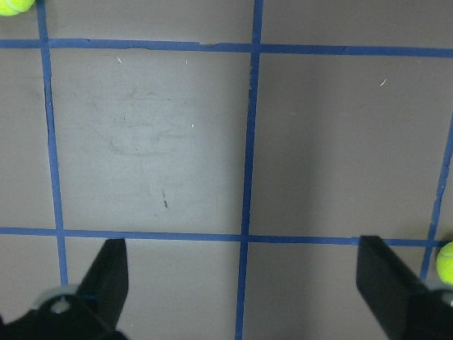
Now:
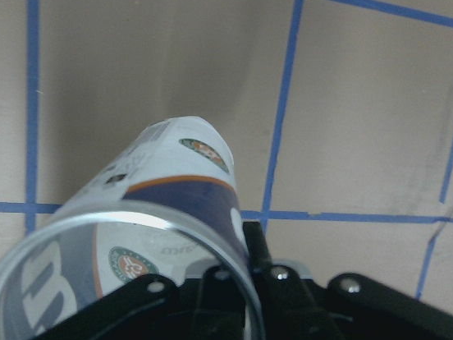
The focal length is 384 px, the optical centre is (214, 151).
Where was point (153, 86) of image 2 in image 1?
out of view
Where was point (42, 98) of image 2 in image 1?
out of view
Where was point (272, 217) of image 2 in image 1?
out of view
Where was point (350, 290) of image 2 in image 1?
on the gripper
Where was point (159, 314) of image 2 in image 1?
on the gripper
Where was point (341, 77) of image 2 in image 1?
out of view
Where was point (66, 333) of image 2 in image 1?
on the gripper
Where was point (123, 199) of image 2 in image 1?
out of view
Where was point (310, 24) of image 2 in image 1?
out of view
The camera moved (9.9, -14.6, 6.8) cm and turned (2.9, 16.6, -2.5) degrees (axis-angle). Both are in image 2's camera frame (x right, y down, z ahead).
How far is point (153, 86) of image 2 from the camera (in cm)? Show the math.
Match in image 1: out of view, so can't triangulate
Depth by eye ≈ 36.1 cm
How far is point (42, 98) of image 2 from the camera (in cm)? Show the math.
Match in image 1: out of view, so can't triangulate
Depth by eye ≈ 33.9 cm
